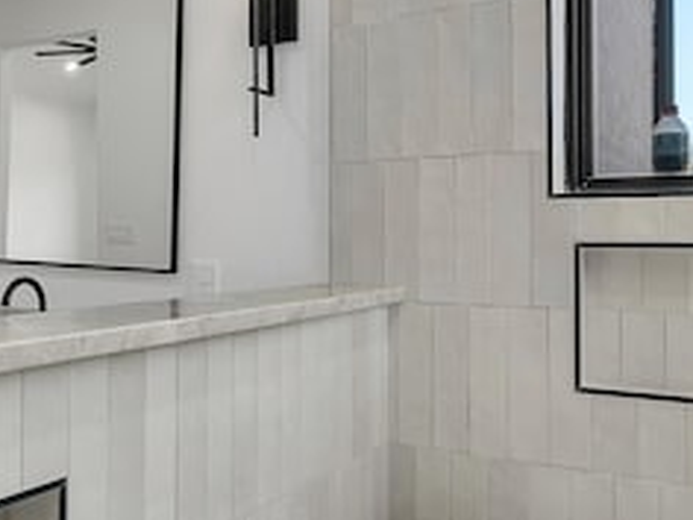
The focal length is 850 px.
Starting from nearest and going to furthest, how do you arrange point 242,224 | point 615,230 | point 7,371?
point 7,371, point 615,230, point 242,224

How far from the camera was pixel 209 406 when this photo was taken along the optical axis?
1343 mm

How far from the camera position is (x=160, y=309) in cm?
135

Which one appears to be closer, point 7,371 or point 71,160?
point 7,371

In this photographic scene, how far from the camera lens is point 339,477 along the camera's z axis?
179 cm

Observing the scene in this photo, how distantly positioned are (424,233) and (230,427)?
2.46 feet

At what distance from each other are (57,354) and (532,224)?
3.78ft

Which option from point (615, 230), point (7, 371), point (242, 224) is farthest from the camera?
point (242, 224)

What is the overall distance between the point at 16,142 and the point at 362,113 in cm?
111

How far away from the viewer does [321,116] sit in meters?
2.06

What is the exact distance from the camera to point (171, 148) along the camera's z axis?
7.20 ft

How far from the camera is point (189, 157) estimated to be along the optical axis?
2.19 m

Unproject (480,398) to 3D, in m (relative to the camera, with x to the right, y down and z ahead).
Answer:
(0.27, 0.29, 1.95)

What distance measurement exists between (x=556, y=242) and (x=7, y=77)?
164 cm

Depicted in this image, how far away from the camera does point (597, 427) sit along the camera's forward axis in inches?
73.7

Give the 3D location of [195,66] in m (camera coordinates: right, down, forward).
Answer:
(-0.40, -0.51, 2.18)

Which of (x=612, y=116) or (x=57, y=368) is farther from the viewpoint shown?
(x=612, y=116)

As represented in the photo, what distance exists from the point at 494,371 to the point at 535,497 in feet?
0.88

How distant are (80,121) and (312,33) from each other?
0.72 meters

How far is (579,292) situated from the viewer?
1.86 m

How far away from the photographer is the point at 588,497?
188 centimetres

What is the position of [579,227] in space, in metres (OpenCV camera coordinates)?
(0.44, -0.07, 1.84)
